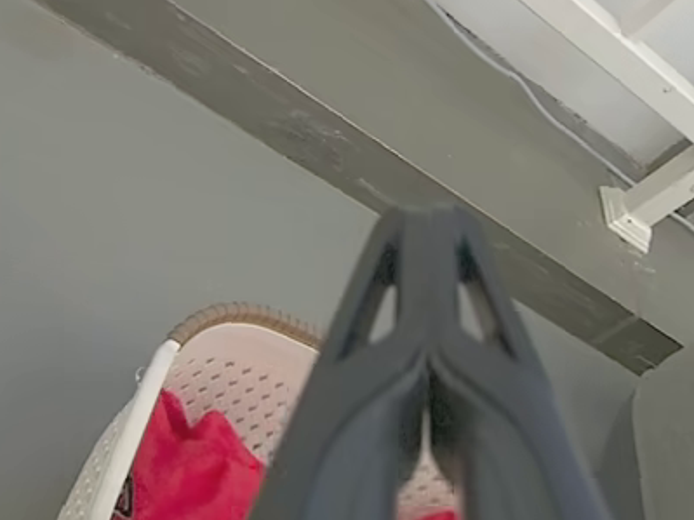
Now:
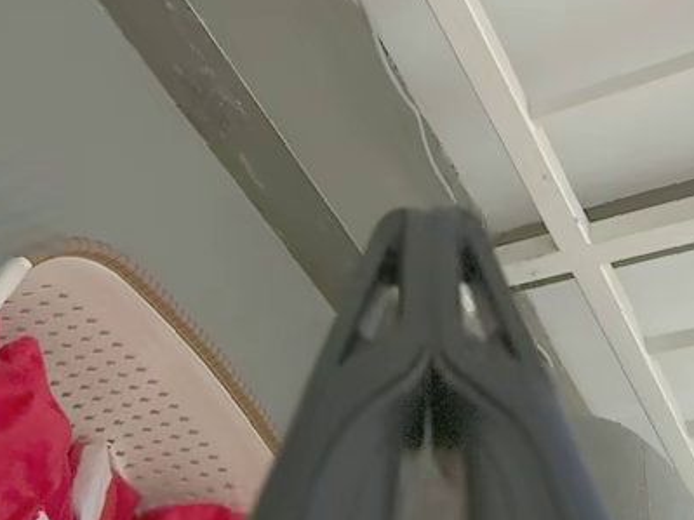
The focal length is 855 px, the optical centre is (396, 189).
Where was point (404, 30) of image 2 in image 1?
[474, 3]
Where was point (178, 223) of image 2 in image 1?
[323, 263]
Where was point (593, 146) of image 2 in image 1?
out of view
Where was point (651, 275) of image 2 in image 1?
out of view
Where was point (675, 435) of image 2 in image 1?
out of view
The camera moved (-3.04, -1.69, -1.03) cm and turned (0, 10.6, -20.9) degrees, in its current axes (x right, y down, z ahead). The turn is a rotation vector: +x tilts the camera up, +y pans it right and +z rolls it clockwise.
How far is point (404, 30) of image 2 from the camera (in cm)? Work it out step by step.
Match in image 1: (474, 3)
Lens distortion: small
Without the rotation = (474, 3) rotated by (0, -10.6, 20.9) degrees = (380, 16)
Parallax in x = 380 - 404 = -24 px
Pixels from centre = 380 - 396 = -16 px
Depth = (focal length * move right - pixels from centre * move ahead) / parallax = (855 * (-3.04) - (-16) * (-1.03)) / (-24) = (-2599.2 - 16.48) / (-24) = -2615.68 / (-24) = 109.0 cm
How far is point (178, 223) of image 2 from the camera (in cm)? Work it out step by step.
Match in image 1: (323, 263)
Lens distortion: small
Without the rotation = (323, 263) rotated by (0, -10.6, 20.9) degrees = (140, 204)
Parallax in x = 140 - 178 = -38 px
Pixels from centre = 140 - 396 = -256 px
Depth = (focal length * move right - pixels from centre * move ahead) / parallax = (855 * (-3.04) - (-256) * (-1.03)) / (-38) = (-2599.2 - 263.68) / (-38) = -2862.88 / (-38) = 75.3 cm
